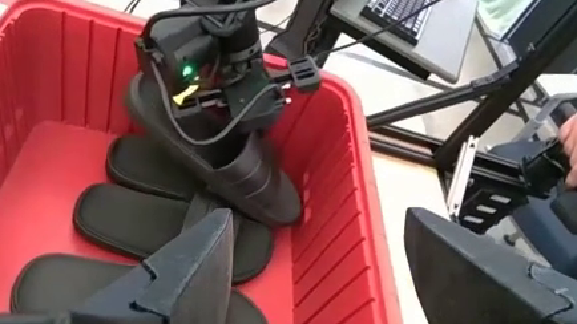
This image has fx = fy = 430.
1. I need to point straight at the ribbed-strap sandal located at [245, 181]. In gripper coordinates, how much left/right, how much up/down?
left: 5.4 cm, down: 16.4 cm
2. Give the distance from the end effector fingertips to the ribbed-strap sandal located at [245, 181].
42.3 cm
